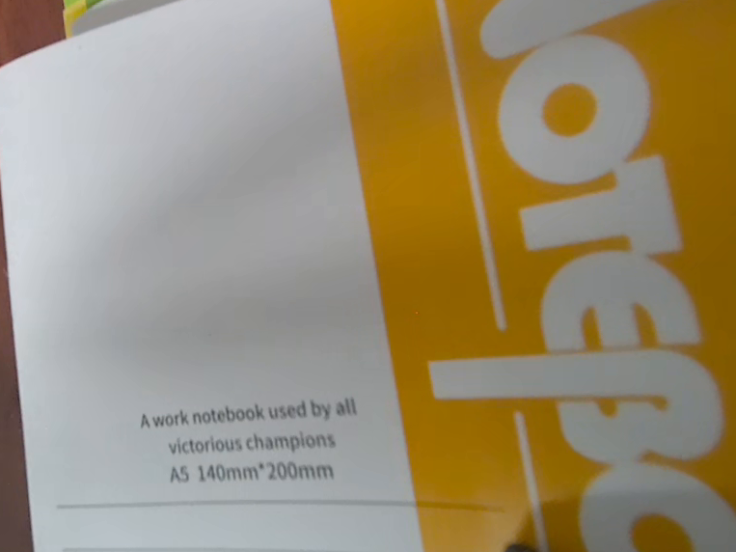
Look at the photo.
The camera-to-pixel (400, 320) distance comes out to 12.3 cm.
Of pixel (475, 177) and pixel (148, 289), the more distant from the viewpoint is pixel (148, 289).
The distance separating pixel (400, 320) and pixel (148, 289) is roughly 6.2 cm.
